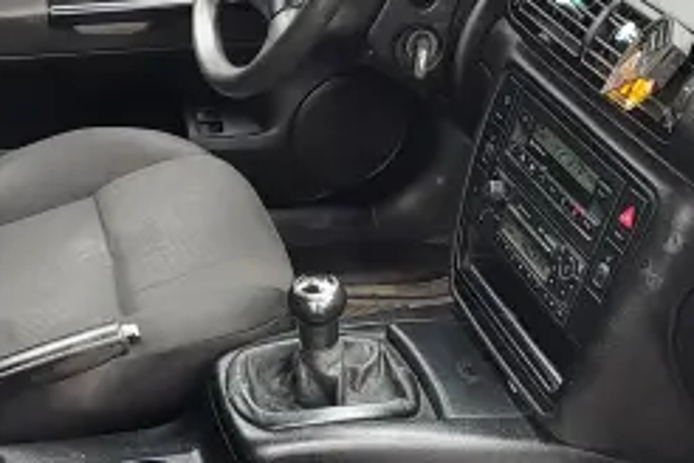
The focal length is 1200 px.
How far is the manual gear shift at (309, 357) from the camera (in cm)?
104.6
